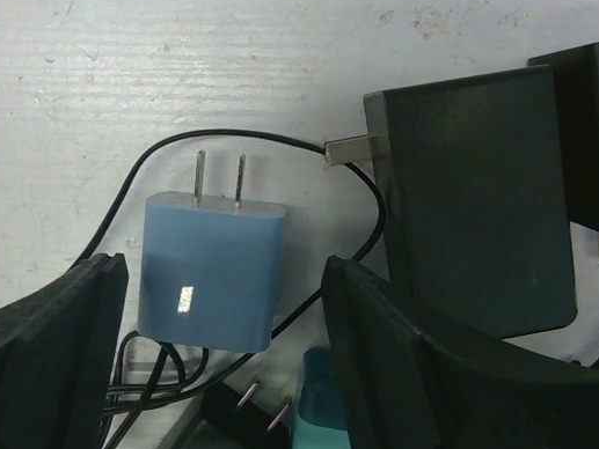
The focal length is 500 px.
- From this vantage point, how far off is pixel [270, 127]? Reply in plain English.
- Roughly 0.163 m.
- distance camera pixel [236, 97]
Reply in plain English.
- Approximately 0.160 m.
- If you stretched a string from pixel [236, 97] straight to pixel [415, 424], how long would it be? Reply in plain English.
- About 0.114 m.
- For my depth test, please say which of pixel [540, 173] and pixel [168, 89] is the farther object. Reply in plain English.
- Pixel [168, 89] sits farther back.
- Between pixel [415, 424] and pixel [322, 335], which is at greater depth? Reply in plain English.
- The farther one is pixel [322, 335].
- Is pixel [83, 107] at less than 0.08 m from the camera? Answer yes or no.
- No
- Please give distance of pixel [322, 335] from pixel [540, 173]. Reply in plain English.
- Best guess: 0.085 m.
